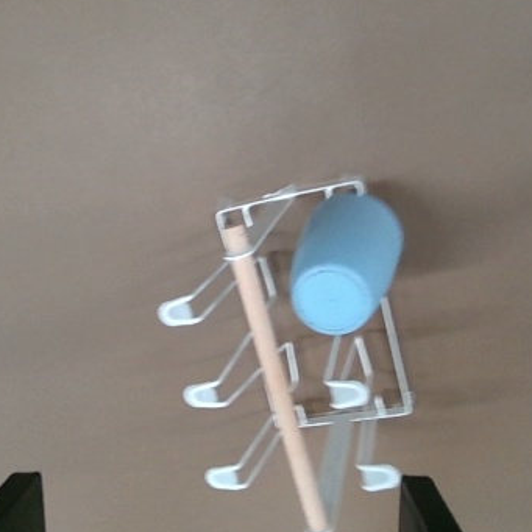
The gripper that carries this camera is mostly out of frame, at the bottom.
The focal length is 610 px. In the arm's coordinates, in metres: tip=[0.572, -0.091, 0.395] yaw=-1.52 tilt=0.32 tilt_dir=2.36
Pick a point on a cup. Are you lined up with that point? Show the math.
Cup: at (347, 266)
Spot straight below the gripper: (332, 268)
Gap right in the image ≈ 0.009 m
Gap up in the image ≈ 0.002 m
Image right, in the arm's axes = (cos(yaw), sin(yaw)) = (cos(-1.52), sin(-1.52)) = (0.051, -0.999)
Image up, in the arm's axes = (-sin(yaw), cos(yaw)) = (0.999, 0.051)
Move = gap right * image right + gap up * image up = 0.009 * (0.051, -0.999) + 0.002 * (0.999, 0.051) = (0.002, -0.009) m
Goal = tip + move = (0.572, -0.091) + (0.002, -0.009) = (0.574, -0.100) m
Distance to move = sqrt(0.002^2 + (-0.009)^2) = 0.009 m
Lined up (within 0.02 m)? 0.009 < 0.02, so yes
